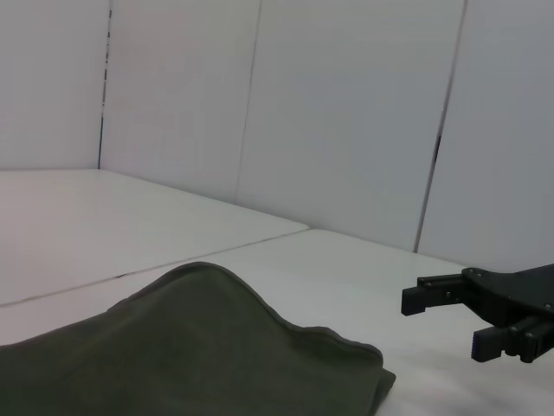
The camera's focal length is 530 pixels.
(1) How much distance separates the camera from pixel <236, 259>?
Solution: I'd say 27.3 inches.
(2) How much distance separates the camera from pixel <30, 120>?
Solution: I'd say 41.2 inches.
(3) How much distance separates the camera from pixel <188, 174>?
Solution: I'd say 42.8 inches.
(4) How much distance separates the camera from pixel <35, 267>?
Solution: I'd say 22.2 inches.
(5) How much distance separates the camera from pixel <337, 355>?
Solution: I'd say 17.3 inches.
